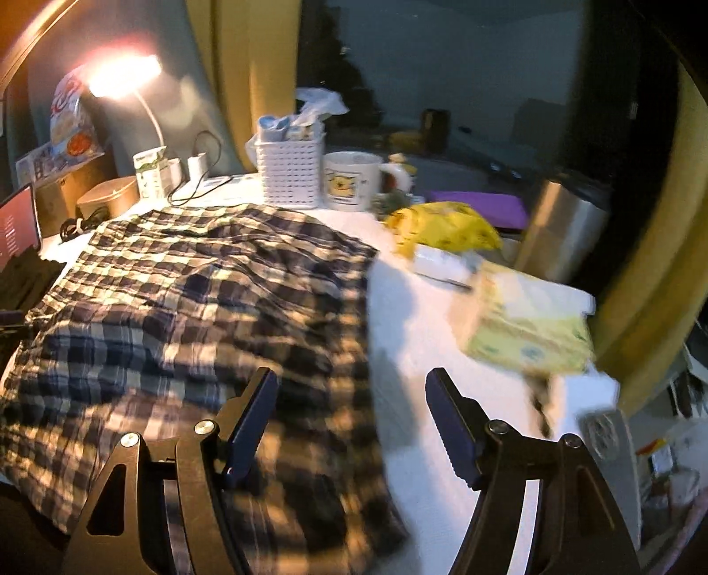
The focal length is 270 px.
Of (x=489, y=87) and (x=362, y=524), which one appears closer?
(x=362, y=524)

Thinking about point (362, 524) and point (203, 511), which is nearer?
point (203, 511)

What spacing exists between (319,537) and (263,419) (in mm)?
81

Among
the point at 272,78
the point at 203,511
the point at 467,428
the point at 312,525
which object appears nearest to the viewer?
the point at 203,511

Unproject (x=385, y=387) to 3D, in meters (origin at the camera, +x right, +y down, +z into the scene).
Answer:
(0.027, 0.066, 0.204)

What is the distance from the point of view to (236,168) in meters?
0.466

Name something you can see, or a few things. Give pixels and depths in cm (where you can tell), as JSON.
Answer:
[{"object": "mug", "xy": [352, 179], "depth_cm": 38.1}, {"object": "tissue box", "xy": [530, 327], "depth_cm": 18.3}, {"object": "lamp", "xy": [126, 75]}, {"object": "white table cover", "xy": [415, 336], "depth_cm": 24.1}, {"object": "steel tumbler", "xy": [561, 230], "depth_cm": 20.6}, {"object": "white basket", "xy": [290, 175], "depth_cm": 37.9}]

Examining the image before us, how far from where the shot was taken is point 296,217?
1.067ft

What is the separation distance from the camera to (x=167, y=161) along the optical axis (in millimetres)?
411

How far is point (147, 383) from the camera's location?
16.8 cm

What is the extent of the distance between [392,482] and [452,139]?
0.588 metres

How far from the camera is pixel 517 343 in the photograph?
0.191m

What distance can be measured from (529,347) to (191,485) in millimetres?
232

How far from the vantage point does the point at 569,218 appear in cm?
19.2

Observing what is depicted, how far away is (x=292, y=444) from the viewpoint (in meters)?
0.135

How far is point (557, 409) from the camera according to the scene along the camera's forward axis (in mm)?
155

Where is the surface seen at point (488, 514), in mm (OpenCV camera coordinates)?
(31, 47, 41)

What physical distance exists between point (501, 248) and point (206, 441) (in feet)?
1.122
